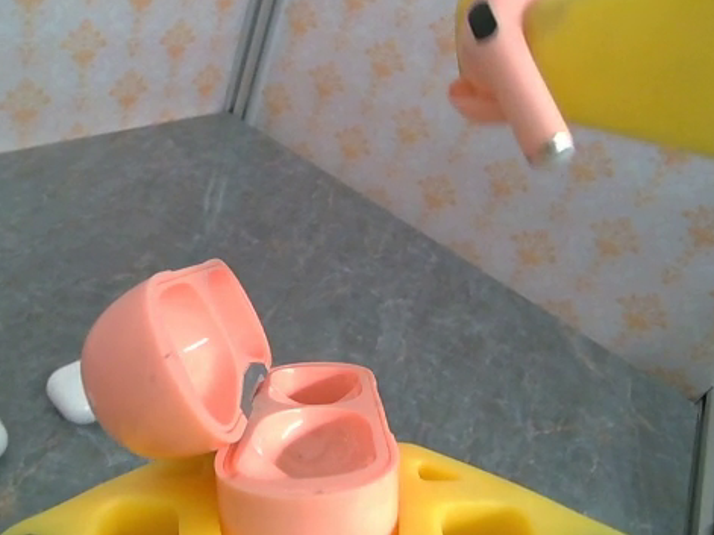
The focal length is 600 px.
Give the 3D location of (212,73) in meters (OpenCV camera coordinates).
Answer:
(-0.207, -0.280, 0.837)

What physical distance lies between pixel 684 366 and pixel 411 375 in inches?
14.76

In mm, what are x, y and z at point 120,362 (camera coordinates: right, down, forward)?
(-25, 10, 61)

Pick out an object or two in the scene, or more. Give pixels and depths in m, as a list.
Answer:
- salmon-pink charging case (300, 458): 0.073 m

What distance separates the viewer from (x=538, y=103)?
3.07 inches

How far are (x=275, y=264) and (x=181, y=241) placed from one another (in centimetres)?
9.6

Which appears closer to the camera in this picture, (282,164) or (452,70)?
(452,70)

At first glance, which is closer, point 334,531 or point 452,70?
point 334,531

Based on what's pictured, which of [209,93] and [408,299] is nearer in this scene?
[408,299]

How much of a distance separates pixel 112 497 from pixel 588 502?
50.4cm

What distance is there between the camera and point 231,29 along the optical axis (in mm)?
817

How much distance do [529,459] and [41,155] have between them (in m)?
0.562

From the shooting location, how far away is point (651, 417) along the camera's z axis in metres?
0.622

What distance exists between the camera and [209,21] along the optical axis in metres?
0.776

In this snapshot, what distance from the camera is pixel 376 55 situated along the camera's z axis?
0.781 metres

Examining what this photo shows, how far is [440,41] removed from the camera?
748 mm

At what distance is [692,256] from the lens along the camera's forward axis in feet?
2.223

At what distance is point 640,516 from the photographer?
1.654ft
